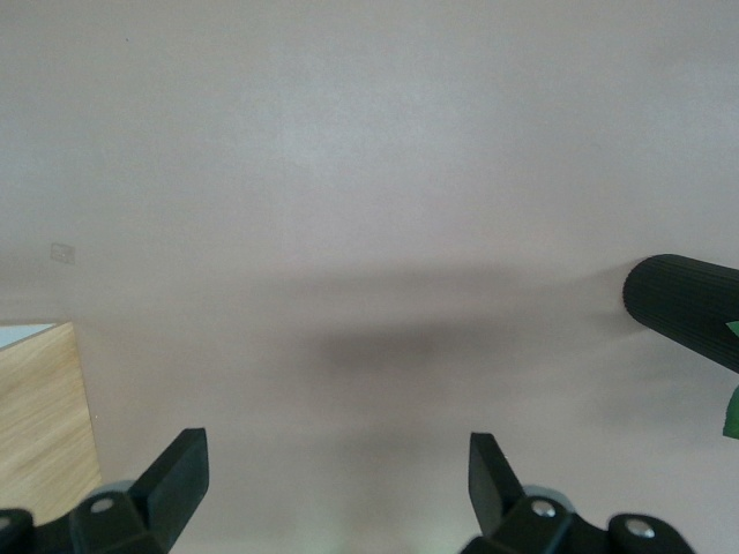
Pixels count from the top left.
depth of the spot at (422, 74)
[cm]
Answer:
Close to 50.2 cm.
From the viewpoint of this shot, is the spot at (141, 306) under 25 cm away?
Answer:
no
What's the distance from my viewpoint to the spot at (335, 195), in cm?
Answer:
I'd say 52.9 cm.
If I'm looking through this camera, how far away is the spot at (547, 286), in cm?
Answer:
Around 55.4 cm.
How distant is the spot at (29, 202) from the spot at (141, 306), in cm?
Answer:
I'd say 17.6 cm.
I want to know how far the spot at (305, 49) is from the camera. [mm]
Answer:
Maybe 496 mm.
